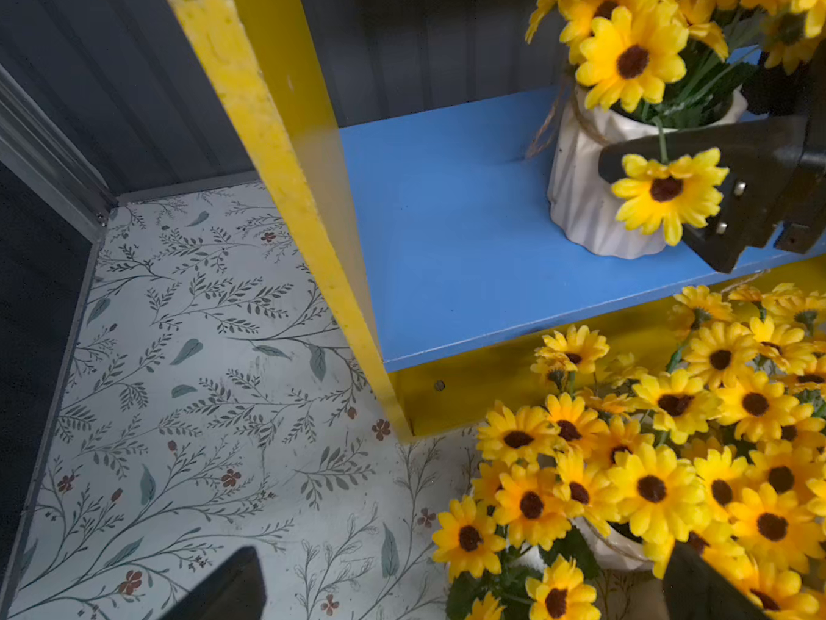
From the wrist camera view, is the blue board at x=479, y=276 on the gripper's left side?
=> nope
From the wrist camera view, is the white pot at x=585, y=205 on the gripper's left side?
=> nope
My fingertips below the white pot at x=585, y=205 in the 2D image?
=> Yep.
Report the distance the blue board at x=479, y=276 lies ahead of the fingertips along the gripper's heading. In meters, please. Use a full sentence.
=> The gripper's remaining advance to be level with the blue board at x=479, y=276 is 0.180 m.
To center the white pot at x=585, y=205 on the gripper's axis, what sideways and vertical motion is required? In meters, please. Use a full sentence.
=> Aligning the claw with the white pot at x=585, y=205 in the gripper's own frame takes 0.073 m right and 0.042 m up.
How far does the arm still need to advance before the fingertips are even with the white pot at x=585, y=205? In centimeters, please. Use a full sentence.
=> The axial distance from the jaws to the white pot at x=585, y=205 is 18.5 cm.
